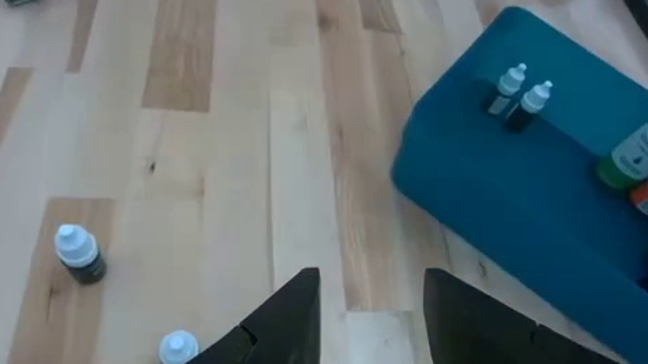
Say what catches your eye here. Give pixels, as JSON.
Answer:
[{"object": "teal tray", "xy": [509, 193]}]

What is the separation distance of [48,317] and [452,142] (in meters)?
0.30

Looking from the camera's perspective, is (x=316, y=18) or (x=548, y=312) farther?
(x=316, y=18)

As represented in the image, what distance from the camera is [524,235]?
272 millimetres

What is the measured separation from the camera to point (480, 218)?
0.29 meters

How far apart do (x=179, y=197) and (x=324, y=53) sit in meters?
0.18

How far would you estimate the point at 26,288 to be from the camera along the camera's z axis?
0.24m

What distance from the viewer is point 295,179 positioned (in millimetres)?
313

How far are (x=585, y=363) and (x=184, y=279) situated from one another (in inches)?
9.16

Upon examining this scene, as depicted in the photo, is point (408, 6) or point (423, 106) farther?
point (408, 6)

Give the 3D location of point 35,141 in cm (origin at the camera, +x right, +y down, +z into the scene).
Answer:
(-18.2, -2.5, 28.4)

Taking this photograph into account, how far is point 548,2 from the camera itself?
0.52m

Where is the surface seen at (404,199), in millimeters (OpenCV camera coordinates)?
(58, 13, 324)

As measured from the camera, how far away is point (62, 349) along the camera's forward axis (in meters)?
0.23

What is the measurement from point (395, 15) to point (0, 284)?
38.1 cm

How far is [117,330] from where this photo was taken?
0.24 m

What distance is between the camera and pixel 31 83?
307 mm

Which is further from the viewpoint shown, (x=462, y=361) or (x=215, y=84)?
(x=215, y=84)
